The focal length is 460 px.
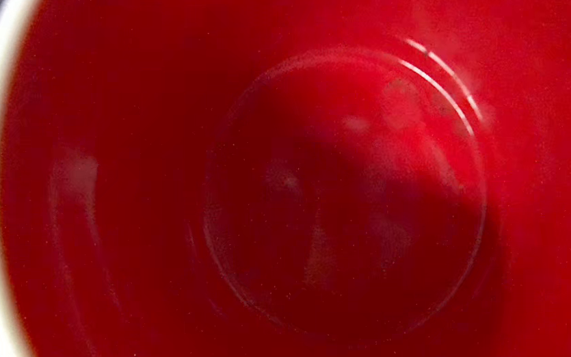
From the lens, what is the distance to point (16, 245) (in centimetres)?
5.5

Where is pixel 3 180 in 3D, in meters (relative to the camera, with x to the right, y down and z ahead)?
(-0.031, 0.000, 0.054)

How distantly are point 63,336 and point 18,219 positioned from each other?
14 mm

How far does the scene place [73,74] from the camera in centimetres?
6.4

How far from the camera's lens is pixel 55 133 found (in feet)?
0.208

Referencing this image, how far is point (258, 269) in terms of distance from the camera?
120 mm

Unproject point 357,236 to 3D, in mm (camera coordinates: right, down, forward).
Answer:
(19, 14, 119)

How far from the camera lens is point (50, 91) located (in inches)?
2.38

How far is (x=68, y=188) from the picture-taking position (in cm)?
6.7

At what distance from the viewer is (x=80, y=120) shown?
0.223ft

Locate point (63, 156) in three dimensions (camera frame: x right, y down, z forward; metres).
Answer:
(-0.030, -0.003, 0.066)

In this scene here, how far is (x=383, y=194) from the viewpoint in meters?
0.119

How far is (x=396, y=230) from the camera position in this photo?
0.118 metres
